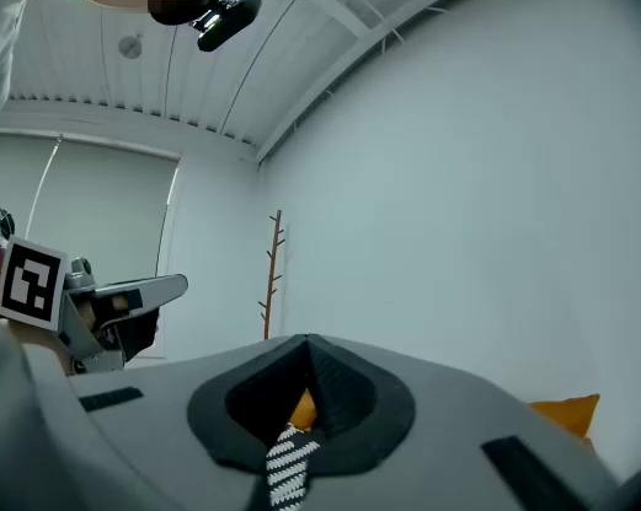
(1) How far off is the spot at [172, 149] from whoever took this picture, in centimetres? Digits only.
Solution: 154.6
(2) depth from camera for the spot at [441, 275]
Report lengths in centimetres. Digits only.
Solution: 67.2
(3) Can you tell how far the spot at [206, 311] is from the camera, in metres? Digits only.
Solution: 1.709
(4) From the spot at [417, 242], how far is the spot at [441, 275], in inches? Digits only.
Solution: 6.7
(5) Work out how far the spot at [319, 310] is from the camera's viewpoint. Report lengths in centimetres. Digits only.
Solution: 120.1
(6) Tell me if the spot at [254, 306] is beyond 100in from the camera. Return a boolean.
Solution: False
